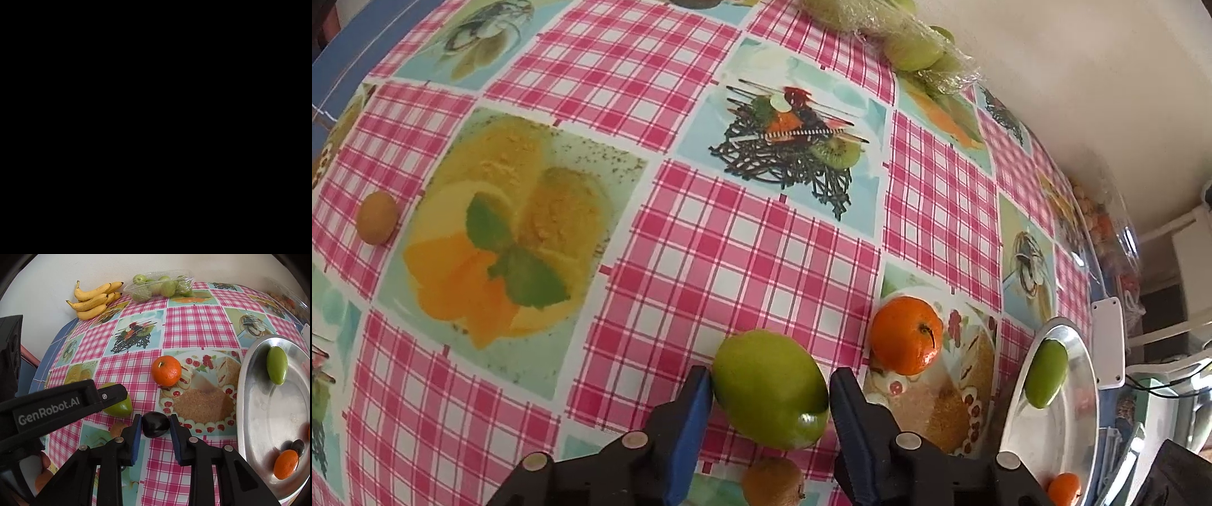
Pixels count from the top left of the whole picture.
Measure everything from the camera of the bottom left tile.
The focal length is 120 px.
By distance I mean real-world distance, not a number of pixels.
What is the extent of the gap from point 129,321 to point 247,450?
12.00 inches

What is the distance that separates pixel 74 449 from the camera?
0.15 metres

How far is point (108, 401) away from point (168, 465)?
9.3 centimetres

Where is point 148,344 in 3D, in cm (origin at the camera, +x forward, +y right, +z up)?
(18.7, -0.9, 7.0)

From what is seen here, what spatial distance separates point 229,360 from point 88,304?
0.45 m

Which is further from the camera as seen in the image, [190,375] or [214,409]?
[190,375]

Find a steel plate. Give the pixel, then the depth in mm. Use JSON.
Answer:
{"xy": [252, 409], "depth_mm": 102}

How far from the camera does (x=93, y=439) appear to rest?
148 millimetres

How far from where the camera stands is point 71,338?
0.33 meters

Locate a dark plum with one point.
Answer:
[298,446]

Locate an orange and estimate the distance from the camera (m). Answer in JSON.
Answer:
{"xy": [166, 370], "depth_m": 0.126}

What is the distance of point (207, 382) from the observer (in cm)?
13.5

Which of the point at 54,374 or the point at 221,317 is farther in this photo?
the point at 54,374

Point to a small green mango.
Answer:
(277, 367)

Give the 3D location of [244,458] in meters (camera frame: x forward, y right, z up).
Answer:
(0.063, 0.075, -0.059)

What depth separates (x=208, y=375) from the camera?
0.450 feet

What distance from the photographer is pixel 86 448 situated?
6.2 centimetres

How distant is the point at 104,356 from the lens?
212mm

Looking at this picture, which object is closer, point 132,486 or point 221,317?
point 132,486

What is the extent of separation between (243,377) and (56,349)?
590mm

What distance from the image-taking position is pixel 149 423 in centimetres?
11.1
